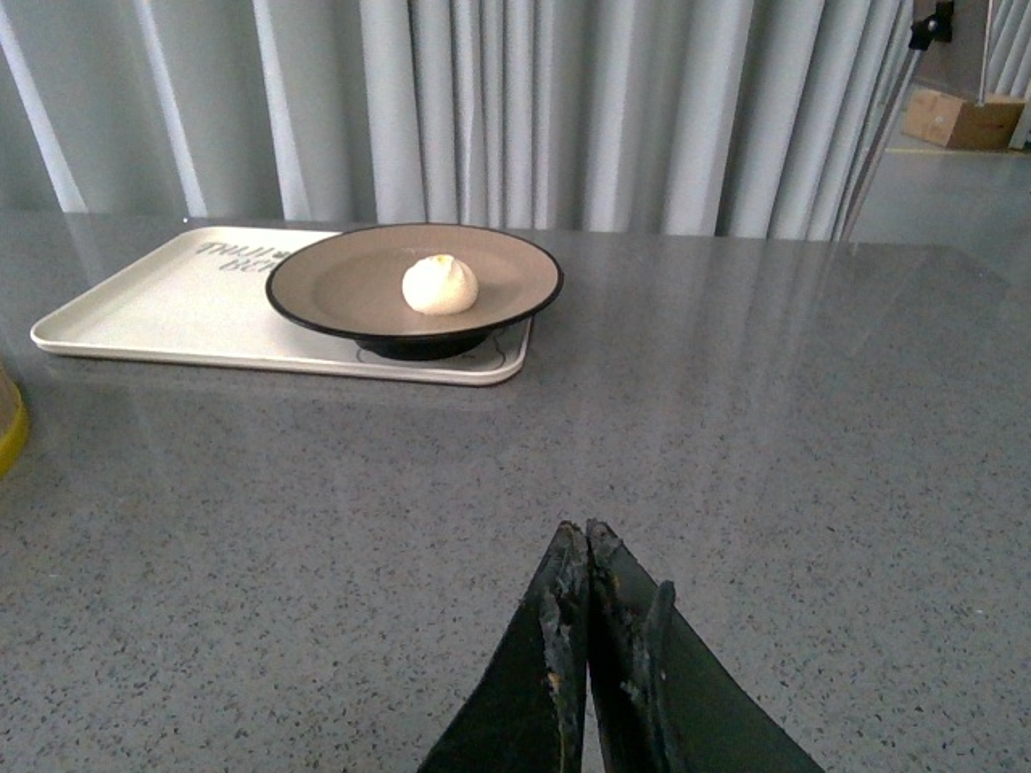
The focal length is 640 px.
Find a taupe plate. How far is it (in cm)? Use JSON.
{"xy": [339, 285], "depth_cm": 52.6}
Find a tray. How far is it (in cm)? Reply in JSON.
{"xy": [187, 305], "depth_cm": 54.6}
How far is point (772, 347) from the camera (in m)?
0.51
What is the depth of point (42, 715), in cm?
24.2
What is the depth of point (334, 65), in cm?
68.2
